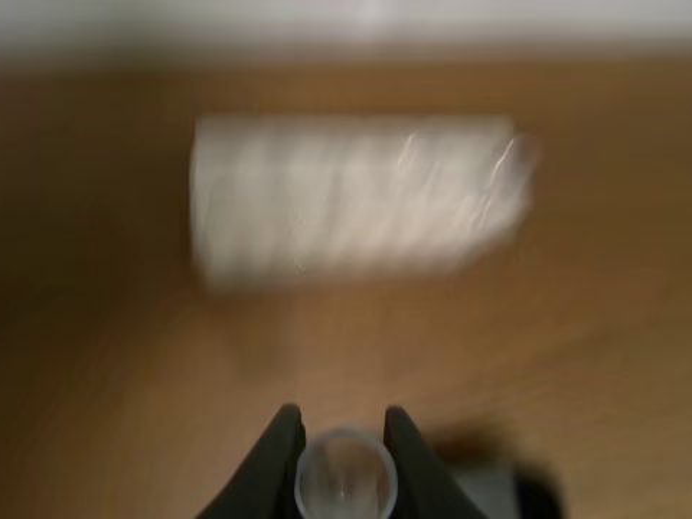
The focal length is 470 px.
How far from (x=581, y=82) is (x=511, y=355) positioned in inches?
10.18

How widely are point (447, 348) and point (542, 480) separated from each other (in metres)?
0.110

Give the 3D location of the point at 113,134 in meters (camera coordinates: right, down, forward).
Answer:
(-0.164, -0.088, 0.327)

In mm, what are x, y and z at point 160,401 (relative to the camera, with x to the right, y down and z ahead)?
(-116, 89, 289)

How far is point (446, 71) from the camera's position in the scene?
0.394 meters

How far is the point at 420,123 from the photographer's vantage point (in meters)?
0.375

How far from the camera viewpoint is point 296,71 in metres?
0.365

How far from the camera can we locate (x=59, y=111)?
1.063 ft

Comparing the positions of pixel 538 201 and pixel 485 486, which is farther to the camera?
pixel 538 201

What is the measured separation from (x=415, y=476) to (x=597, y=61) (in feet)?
1.555

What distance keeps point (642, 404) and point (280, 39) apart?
15.60 inches

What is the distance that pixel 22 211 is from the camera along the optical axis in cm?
30.3

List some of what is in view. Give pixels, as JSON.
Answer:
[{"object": "clear tube", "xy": [345, 477]}]

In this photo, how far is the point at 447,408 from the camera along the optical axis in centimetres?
32.1

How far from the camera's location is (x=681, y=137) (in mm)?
424

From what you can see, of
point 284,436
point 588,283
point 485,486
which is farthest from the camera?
point 588,283

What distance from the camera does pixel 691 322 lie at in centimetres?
37.6

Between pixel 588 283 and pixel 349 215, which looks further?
pixel 588 283
